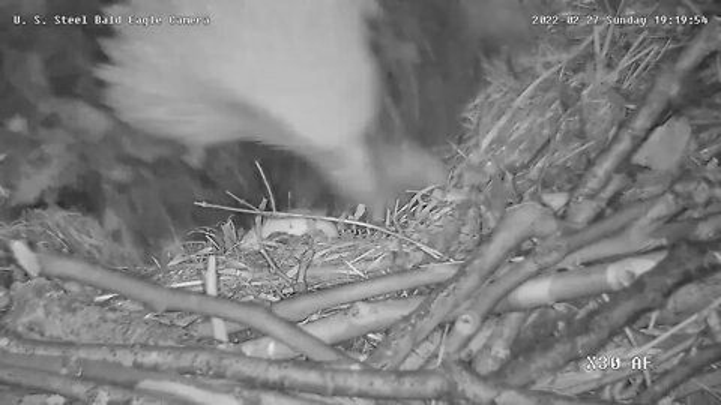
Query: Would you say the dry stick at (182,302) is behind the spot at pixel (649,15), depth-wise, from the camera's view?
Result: No.
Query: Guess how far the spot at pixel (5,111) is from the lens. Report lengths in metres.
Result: 1.468 m.
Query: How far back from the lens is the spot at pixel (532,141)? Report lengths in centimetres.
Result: 140.9 cm.
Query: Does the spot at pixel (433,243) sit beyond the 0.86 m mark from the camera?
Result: Yes.
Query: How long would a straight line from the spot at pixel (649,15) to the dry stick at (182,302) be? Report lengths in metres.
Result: 0.682 m.
